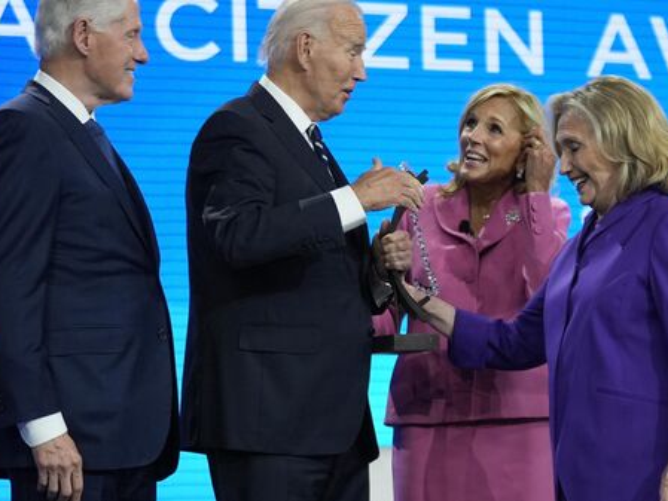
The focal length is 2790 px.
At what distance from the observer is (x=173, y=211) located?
9126 mm

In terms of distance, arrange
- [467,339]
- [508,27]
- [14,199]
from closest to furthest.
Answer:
[14,199] < [467,339] < [508,27]

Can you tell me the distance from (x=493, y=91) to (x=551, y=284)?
102 cm

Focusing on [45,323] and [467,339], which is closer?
[45,323]

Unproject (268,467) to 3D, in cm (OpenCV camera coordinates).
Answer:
(-13, 42, 543)

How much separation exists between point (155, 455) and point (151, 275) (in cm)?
37

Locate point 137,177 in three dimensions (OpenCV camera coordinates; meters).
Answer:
(-0.63, -0.24, 9.03)

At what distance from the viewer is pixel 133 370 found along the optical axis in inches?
214

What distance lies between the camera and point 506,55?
9.61 metres

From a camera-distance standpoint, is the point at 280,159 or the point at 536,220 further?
the point at 536,220

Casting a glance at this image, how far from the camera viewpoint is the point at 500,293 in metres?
6.88

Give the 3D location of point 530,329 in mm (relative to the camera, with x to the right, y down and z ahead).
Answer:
(456, 183, 6474)

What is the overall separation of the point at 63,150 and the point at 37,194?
20cm

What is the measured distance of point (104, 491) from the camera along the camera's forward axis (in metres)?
5.32

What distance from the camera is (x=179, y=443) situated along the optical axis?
5.69 meters

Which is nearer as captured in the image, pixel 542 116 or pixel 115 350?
pixel 115 350

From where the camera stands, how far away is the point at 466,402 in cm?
673

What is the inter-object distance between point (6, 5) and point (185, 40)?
24.8 inches

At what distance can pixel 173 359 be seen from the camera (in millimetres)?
5724

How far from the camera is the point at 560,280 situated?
6.03 meters

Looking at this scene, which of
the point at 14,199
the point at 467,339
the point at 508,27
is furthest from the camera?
the point at 508,27

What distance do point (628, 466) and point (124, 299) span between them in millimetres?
1041

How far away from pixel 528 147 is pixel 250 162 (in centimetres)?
167
